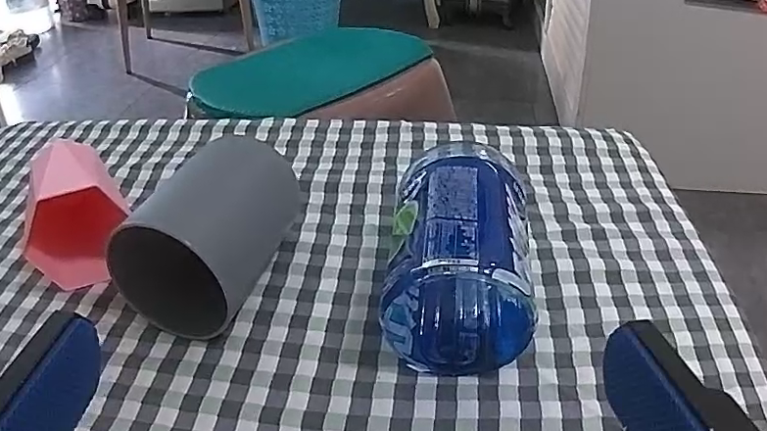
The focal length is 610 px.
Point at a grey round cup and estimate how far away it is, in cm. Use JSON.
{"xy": [195, 249], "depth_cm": 25.7}
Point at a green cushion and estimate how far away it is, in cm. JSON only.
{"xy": [282, 81], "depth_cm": 70.0}
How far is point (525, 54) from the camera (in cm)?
208.2
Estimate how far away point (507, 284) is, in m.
0.236
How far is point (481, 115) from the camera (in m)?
1.690
